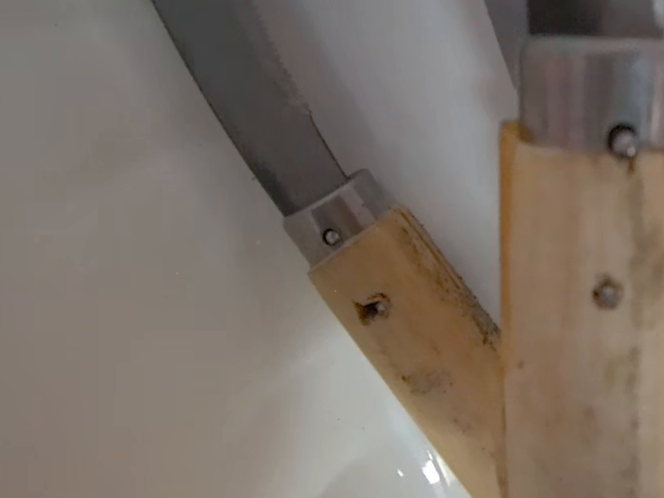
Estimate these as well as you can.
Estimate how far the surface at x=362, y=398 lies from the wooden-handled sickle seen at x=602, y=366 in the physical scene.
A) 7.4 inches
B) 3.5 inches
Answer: B)
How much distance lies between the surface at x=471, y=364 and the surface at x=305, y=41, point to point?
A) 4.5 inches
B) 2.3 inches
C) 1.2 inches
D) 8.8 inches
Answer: B)
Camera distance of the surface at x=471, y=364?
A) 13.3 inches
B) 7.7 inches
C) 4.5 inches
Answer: C)
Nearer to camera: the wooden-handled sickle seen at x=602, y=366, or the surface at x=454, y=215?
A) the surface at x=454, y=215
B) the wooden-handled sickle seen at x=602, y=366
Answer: B)
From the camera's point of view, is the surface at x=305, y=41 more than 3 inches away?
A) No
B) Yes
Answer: B)
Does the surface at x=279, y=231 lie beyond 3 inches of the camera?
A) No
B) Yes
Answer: B)
